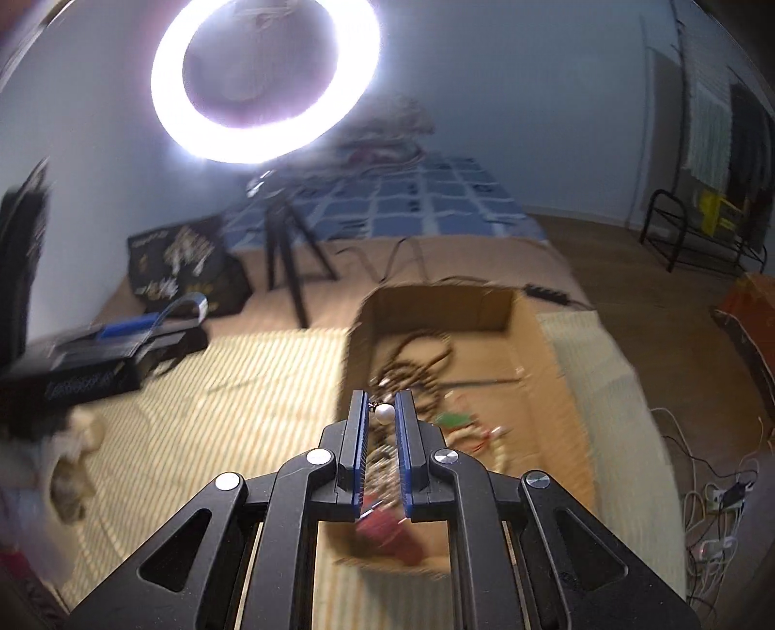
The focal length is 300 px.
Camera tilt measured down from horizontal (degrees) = 39
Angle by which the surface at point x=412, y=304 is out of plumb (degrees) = 6
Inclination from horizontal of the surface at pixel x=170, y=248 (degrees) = 67
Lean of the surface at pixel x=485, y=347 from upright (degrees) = 88
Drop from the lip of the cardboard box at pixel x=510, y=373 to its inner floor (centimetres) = 5.6
